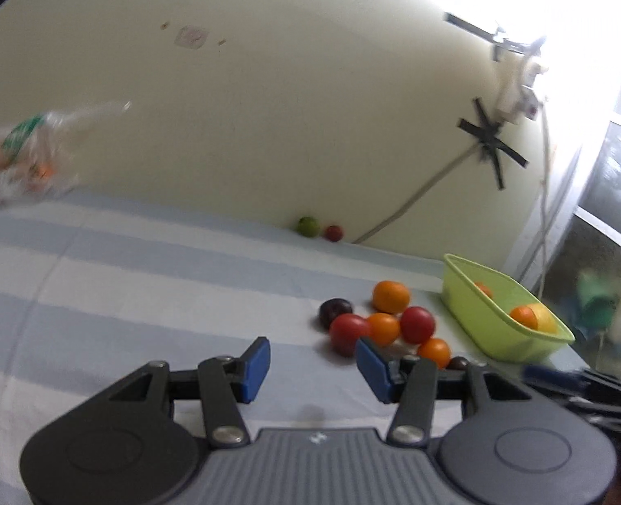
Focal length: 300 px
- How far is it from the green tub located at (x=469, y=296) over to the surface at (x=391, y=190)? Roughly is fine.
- 231 mm
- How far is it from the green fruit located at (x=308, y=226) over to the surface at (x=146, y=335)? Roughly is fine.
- 304 mm
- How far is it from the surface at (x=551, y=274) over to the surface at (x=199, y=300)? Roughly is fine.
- 769 mm
